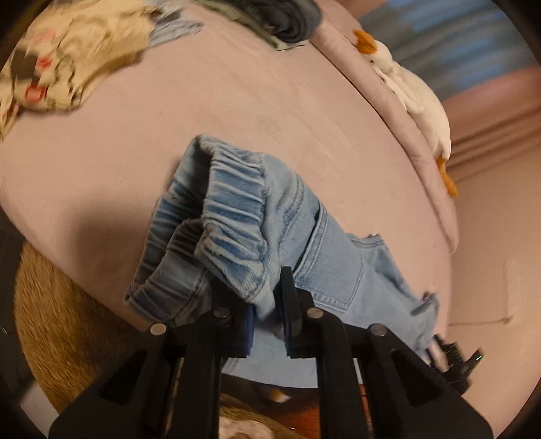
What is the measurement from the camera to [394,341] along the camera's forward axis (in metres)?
0.055

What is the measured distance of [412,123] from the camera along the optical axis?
0.549 metres

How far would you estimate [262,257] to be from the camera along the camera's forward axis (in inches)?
4.07

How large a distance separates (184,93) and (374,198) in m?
0.321

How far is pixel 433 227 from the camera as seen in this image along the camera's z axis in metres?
0.622

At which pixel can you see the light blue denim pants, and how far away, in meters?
[257,236], 0.105 meters

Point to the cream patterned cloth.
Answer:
[57, 64]

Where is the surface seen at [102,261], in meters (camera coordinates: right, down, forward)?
(-0.112, 0.027, 0.103)

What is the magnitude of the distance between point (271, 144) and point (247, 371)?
0.220m

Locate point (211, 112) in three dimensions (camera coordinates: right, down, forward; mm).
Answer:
(-58, -107, 180)

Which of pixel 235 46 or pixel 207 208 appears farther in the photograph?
pixel 235 46

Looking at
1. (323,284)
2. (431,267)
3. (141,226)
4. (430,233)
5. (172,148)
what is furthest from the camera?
(430,233)

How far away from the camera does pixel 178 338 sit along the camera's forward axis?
0.208 feet

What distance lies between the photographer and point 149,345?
0.175ft

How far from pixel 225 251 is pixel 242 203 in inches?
1.16

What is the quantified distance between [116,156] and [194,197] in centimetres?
7.5

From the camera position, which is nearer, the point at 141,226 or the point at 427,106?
the point at 141,226

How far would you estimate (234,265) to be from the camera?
0.092 m

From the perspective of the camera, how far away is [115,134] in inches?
4.80

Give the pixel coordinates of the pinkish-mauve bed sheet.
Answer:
[237, 111]
